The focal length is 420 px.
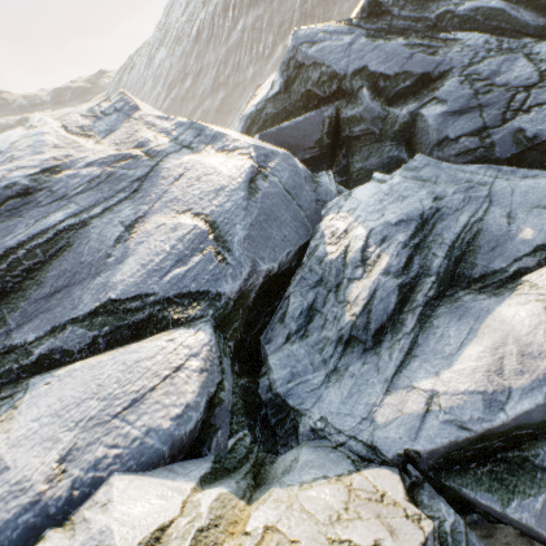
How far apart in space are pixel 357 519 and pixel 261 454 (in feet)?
7.16

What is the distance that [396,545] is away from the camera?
3887mm

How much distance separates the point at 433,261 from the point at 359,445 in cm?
339

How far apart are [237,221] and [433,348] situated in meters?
4.12

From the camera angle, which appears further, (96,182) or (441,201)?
(96,182)

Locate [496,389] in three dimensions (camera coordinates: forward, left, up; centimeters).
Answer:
(506, -284, -149)

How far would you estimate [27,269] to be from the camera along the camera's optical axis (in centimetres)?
882

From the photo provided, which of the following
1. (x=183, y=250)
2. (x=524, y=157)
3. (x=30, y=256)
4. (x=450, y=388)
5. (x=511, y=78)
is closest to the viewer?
(x=450, y=388)

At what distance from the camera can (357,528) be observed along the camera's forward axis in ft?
13.4

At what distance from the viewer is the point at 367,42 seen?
1299 centimetres

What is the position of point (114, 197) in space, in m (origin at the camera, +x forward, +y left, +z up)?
(9.73, 3.56, 1.69)

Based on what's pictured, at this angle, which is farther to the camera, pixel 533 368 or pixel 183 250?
pixel 183 250

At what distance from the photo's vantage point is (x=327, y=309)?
7.62 metres

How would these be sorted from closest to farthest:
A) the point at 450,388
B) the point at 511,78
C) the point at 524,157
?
the point at 450,388
the point at 524,157
the point at 511,78

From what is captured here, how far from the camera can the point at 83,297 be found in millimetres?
7791

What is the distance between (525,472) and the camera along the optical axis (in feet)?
15.6

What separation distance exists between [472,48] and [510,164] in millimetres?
4228

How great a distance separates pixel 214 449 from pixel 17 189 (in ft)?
25.7

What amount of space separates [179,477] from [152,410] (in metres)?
0.90

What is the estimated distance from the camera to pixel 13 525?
4421mm

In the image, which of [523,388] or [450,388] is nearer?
[523,388]

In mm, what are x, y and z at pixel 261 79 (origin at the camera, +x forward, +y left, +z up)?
(71422, 1739, 32623)

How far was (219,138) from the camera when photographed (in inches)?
412
